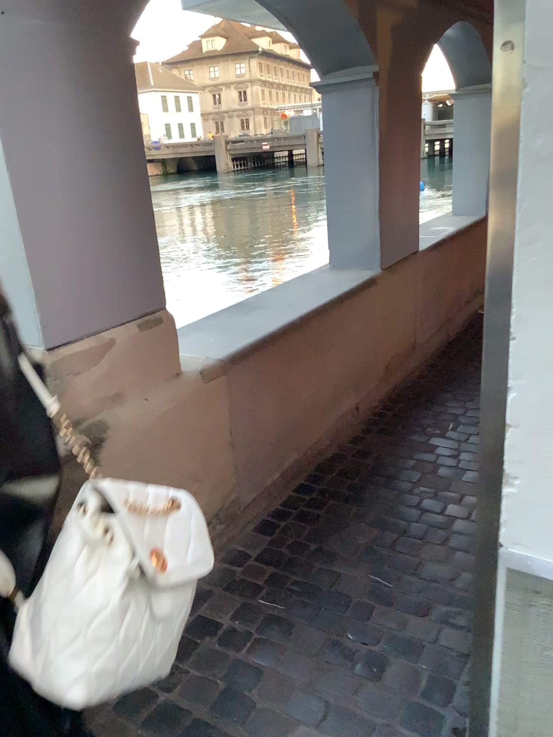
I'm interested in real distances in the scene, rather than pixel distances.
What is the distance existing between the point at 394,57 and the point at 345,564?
2.39 meters

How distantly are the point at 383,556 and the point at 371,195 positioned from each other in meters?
1.83

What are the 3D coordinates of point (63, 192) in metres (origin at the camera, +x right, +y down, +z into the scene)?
(-0.53, -0.42, 1.54)

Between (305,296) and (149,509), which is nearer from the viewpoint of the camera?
(149,509)

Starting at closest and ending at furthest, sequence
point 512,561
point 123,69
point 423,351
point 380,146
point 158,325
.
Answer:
point 512,561 → point 123,69 → point 158,325 → point 380,146 → point 423,351

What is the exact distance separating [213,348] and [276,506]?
703mm

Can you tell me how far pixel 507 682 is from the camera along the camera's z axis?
3.54ft

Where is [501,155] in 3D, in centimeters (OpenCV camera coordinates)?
(30, -28, 82)

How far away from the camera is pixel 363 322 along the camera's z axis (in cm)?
301

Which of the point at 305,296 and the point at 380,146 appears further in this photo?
the point at 380,146

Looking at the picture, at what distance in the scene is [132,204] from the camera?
5.64 feet

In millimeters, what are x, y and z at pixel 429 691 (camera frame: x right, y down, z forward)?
(394, 846, 1570)

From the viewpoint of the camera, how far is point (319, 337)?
2654mm

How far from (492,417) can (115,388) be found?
3.72 ft

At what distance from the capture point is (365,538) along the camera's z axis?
2.20 metres

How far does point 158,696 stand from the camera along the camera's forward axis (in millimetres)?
1623

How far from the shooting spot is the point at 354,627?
179cm

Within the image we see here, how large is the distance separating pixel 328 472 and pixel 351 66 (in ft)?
6.37

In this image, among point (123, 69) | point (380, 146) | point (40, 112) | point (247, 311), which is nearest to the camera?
point (40, 112)

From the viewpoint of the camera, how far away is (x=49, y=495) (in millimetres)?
902

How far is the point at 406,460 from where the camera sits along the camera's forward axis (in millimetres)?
2711

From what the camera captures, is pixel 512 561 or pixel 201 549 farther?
pixel 512 561

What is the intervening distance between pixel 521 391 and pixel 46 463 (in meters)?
0.75
